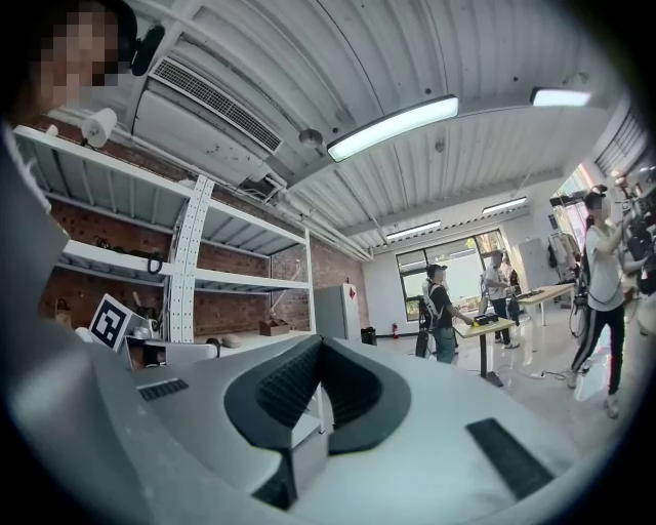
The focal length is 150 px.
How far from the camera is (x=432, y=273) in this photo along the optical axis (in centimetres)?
184.7

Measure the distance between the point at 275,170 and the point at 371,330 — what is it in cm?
362.6

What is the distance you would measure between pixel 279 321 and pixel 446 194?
3.41 m

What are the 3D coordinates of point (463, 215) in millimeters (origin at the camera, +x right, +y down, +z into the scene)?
(3629, -1212, 3164)

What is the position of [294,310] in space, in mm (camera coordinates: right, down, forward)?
(-418, 661, 2051)

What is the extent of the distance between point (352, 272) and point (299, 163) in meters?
3.12

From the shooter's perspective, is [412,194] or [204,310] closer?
[204,310]

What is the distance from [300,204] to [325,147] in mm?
769

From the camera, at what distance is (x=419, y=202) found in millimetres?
2633

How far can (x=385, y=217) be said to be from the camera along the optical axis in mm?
3055

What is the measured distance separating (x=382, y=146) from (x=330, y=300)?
1.97 metres

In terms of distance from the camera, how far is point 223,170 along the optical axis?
123.5 centimetres

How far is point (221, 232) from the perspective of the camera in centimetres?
109.4

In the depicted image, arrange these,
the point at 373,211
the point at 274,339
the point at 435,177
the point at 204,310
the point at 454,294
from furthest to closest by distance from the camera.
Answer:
the point at 454,294 > the point at 373,211 > the point at 435,177 > the point at 204,310 > the point at 274,339

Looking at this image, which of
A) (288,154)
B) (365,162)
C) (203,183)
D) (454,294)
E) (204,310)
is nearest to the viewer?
(203,183)

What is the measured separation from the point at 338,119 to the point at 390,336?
5.17 m

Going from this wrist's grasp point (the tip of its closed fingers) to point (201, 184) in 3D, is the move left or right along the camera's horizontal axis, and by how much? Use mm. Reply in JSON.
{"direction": "left", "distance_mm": 702}

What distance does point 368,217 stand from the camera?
3.14 m

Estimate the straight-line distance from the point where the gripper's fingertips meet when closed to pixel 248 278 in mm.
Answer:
901

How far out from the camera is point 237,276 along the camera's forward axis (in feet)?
2.69

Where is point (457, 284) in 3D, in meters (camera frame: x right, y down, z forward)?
(3.875, 0.657, 3.694)

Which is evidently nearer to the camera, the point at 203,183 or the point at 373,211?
the point at 203,183

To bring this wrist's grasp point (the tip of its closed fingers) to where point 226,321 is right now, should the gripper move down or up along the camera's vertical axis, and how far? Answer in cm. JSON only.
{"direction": "down", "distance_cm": 49.7}

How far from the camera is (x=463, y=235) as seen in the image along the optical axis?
366.7cm

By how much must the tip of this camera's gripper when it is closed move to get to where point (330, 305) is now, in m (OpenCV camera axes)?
(0.083, 0.555, 2.029)

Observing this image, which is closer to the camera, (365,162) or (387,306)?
(365,162)

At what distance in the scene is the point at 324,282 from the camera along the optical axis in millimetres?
2859
